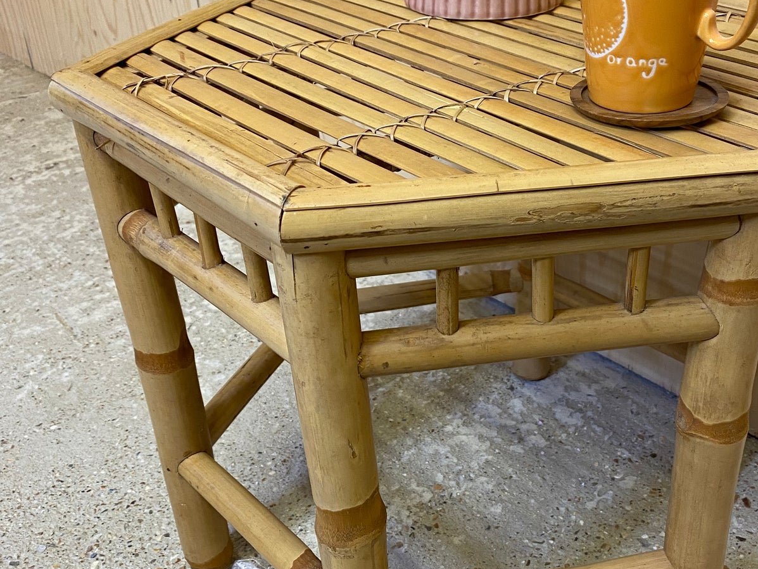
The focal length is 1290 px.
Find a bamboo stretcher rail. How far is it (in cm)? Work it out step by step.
Position in the image: (533, 246)
Opposite edges: (347, 265), (738, 224)
Size in pixels = sqrt((738 - 347)^2 + (265 - 224)^2) = 393 px
Real size: about 18.0 cm
Distance from the camera = focal length * real size / size in pixels = 1290 * 18.0 / 393 = 59.1 cm
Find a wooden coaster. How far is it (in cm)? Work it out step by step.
Position in the image: (655, 120)
Opposite edges: (579, 111), (726, 106)
Size in pixels = sqrt((726 - 579)^2 + (111 - 106)^2) = 147 px
Real size: about 7.2 cm
Distance from the camera = focal length * real size / size in pixels = 1290 * 7.2 / 147 = 63.2 cm
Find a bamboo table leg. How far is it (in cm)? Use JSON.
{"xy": [343, 495], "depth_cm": 64.0}
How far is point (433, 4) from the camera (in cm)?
78.8
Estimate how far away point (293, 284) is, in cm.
57.7
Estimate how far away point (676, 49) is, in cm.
61.3
